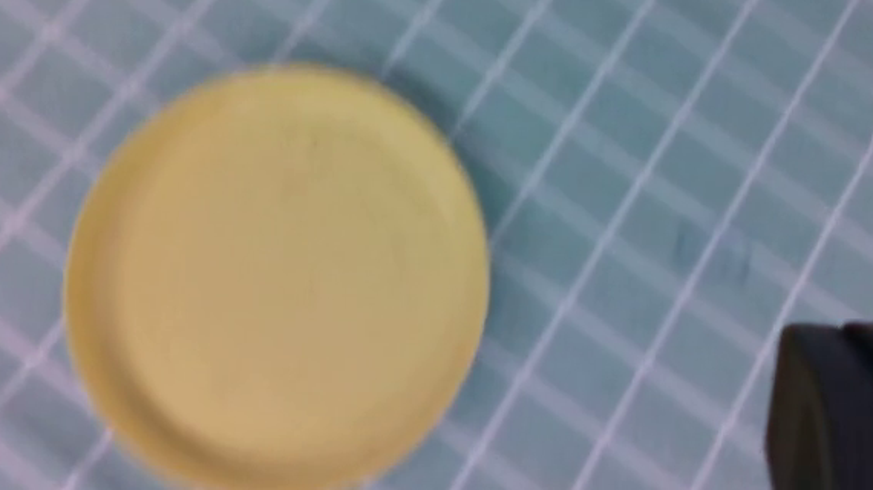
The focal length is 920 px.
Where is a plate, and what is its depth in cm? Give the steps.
Pixel: (276, 273)
Opposite edges: (65, 277), (487, 277)
Size in pixels = 487 - 65 = 422 px
True size: about 19.5 cm
Distance from the camera = focal length * true size / size in pixels = 920 * 19.5 / 422 = 42.5 cm
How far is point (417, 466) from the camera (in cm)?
43.8
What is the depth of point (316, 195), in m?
0.458
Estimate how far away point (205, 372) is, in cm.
43.1
